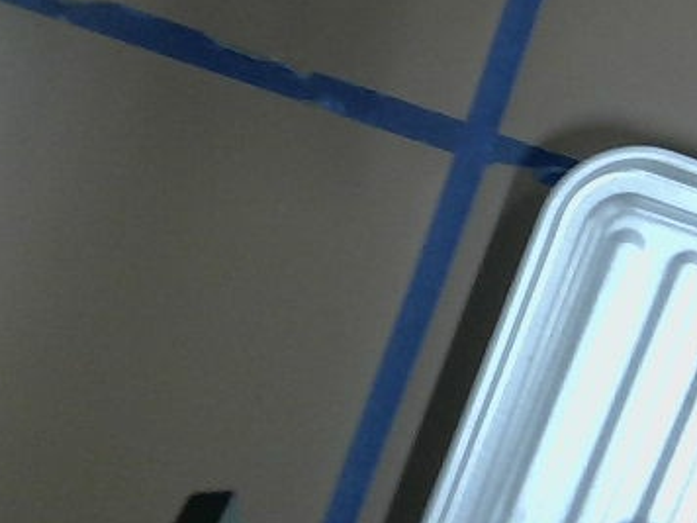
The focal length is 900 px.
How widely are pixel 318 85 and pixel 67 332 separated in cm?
10.6

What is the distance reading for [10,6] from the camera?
0.863ft

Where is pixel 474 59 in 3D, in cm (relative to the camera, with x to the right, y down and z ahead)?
(3.6, -5.7, 25.3)

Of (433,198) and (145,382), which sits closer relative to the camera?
(433,198)

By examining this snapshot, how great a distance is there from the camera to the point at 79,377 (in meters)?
0.287

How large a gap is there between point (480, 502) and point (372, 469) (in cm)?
3.4

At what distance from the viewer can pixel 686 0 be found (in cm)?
24.2

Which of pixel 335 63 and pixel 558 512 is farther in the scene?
pixel 558 512

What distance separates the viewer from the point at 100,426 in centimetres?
29.0

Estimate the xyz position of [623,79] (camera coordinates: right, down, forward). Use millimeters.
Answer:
(78, -52, 249)

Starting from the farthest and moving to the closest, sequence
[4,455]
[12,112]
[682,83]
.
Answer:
[4,455], [12,112], [682,83]

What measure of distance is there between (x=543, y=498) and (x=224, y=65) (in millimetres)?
161

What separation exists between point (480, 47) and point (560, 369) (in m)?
0.098

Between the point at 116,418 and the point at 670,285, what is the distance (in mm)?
171

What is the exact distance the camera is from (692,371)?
26.5cm

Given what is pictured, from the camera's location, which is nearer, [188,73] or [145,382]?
[188,73]

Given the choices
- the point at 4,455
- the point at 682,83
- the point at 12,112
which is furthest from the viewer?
the point at 4,455

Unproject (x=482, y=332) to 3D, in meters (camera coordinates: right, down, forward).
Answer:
(0.040, 0.021, 0.271)

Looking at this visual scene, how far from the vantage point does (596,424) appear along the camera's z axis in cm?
27.2

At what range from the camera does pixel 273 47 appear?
258 mm

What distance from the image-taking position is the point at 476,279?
267mm

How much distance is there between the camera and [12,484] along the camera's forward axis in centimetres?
29.7

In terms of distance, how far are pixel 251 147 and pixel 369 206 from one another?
3.8 centimetres
